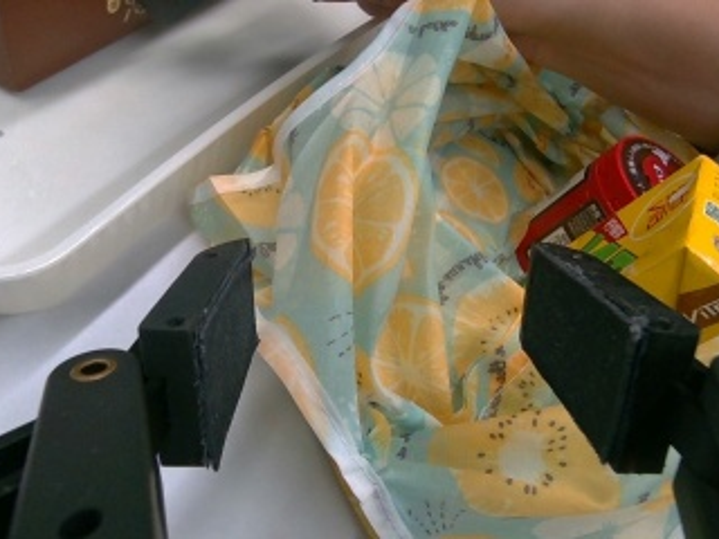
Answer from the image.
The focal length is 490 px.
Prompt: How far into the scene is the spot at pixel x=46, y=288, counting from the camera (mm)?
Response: 149 millimeters

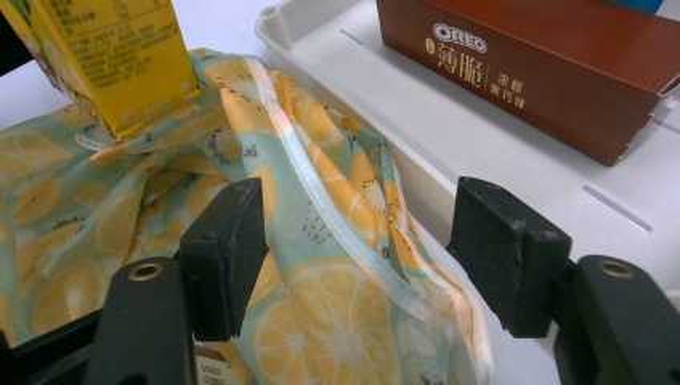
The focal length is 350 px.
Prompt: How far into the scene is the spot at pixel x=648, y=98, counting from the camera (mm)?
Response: 150 millimeters

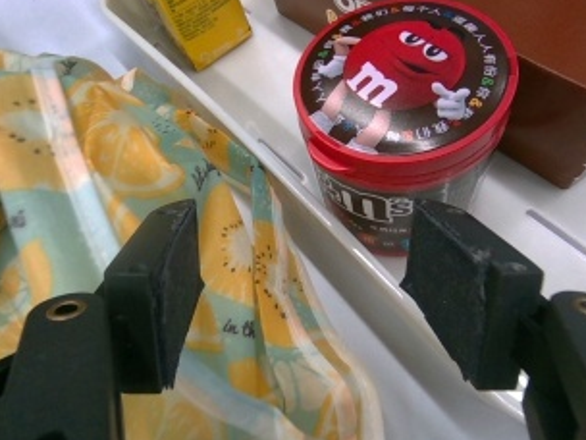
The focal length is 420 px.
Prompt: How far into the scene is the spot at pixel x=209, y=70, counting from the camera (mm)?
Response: 248 millimeters

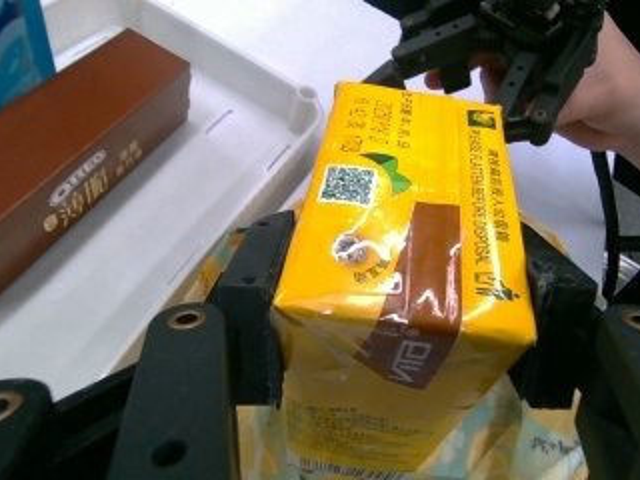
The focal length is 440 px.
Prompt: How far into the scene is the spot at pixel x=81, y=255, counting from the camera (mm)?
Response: 262 millimeters

